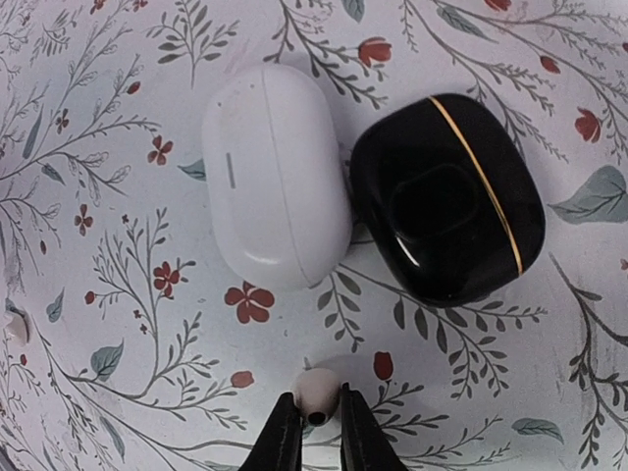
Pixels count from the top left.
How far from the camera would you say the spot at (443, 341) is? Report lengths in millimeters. About 93 mm.
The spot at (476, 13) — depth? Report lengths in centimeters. 9.1 cm, roughly.
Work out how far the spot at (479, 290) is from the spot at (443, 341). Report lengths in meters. I'd say 0.026 m.
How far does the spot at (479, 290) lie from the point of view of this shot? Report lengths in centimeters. The spot at (479, 290) sits about 7.4 cm away.
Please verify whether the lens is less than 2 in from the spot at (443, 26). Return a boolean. false
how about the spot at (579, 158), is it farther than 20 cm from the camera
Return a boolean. false
